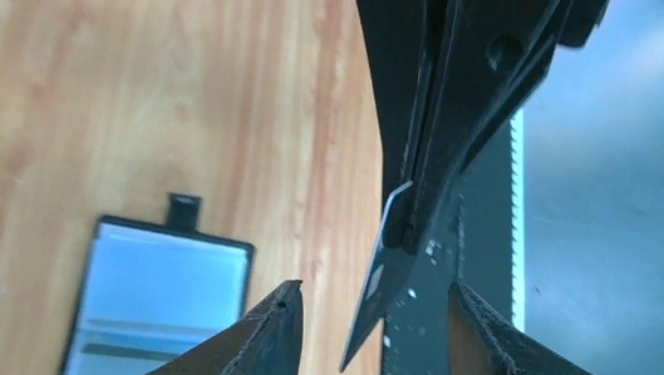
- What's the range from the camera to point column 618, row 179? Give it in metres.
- It's 0.539 m away.
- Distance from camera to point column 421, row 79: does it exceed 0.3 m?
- No
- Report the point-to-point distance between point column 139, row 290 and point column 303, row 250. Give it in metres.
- Somewhere around 0.116 m.
